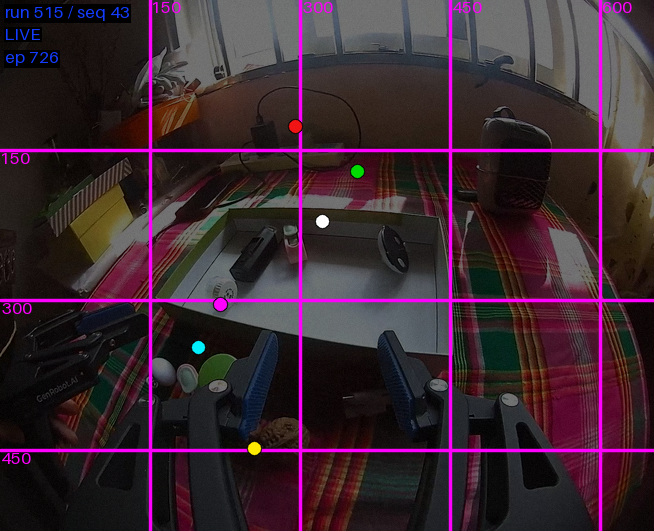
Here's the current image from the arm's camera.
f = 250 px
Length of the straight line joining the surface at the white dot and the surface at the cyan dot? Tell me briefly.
7.0 inches
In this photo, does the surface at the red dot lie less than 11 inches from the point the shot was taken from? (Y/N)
N
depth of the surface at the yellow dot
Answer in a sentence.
The surface at the yellow dot sits about 5.3 inches away.
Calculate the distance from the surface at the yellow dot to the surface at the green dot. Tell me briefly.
Straight line: 16.1 inches.
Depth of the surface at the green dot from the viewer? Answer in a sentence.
I'd say 15.9 inches.
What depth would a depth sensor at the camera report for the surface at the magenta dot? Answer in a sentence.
It's about 8.1 inches away.
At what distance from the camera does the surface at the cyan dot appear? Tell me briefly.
Around 7.7 inches.
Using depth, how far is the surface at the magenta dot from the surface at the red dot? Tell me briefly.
approx 18.6 inches
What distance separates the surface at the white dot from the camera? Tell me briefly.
Depth: 10.5 inches.
